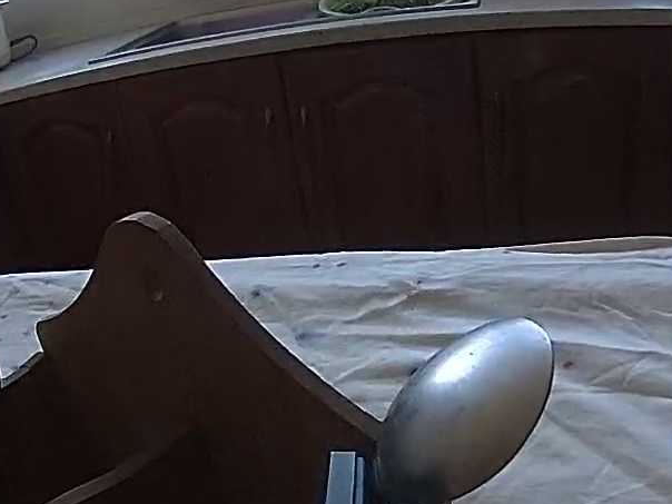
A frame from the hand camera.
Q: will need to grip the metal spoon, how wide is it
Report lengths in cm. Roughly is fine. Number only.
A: 2
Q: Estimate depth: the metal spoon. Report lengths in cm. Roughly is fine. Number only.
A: 11
